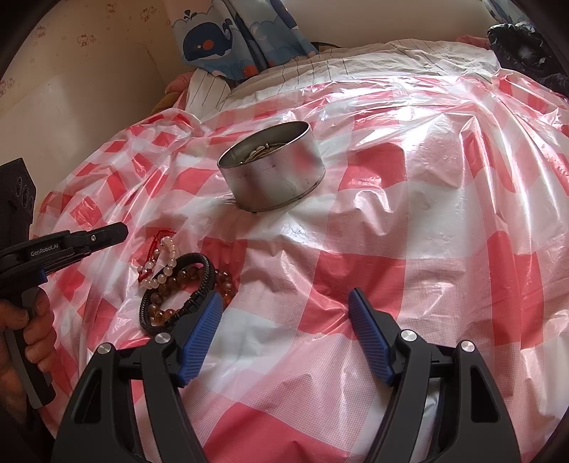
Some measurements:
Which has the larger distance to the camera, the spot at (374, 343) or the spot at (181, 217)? spot at (181, 217)
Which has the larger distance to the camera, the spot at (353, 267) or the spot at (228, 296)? spot at (228, 296)
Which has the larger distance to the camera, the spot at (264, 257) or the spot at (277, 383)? spot at (264, 257)
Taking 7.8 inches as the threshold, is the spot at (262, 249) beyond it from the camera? no
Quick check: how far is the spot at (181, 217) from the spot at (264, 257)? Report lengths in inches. 4.4
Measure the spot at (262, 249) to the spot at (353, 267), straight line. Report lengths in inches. 2.6
